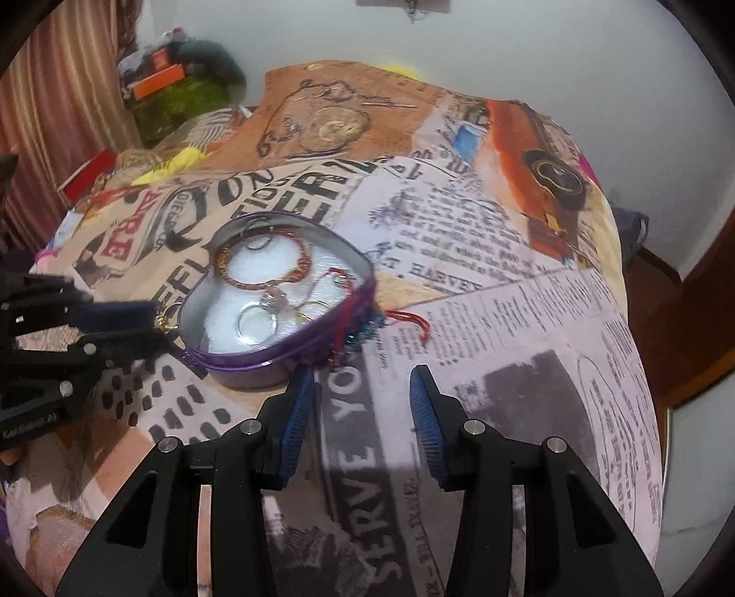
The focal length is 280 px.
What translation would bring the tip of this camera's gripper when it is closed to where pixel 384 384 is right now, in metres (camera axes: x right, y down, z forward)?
(0.012, 0.002, 0.003)

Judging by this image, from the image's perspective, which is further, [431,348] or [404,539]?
[431,348]

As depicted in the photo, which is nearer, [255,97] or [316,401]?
[316,401]

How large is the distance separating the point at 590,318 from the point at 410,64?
52.37 inches

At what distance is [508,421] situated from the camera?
4.59 inches

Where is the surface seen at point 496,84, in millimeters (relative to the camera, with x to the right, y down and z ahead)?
(603, -957, 848)

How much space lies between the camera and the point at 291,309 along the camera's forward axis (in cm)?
13.2

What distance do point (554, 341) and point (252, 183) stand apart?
31.0 cm

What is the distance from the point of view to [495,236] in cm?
19.4

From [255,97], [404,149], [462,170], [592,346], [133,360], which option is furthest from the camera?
[255,97]

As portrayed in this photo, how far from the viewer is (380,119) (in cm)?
41.6

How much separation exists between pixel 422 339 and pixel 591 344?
12.0 centimetres

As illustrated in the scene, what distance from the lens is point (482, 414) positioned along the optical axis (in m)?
0.12

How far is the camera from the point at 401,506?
95 millimetres

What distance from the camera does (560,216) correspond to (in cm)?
37.5

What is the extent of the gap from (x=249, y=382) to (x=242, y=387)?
0.01 metres

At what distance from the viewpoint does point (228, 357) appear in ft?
0.37

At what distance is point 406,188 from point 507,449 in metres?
0.21

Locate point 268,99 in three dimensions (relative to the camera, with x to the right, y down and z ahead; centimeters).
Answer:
(-20.0, -45.3, 48.8)

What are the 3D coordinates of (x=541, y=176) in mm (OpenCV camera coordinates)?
(339, -235, 404)

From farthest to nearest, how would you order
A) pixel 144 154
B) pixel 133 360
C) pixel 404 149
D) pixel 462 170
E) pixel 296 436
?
pixel 144 154
pixel 404 149
pixel 462 170
pixel 133 360
pixel 296 436

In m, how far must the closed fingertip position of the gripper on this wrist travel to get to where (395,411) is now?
0.02

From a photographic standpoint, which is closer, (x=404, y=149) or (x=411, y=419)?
(x=411, y=419)

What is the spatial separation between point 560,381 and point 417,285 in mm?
106

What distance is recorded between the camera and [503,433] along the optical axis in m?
0.11

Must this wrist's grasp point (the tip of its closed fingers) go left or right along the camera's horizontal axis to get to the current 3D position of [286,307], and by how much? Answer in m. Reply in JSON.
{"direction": "left", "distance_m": 0.035}

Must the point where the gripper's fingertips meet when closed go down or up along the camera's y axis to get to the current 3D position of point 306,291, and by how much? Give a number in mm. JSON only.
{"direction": "up", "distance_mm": 42}
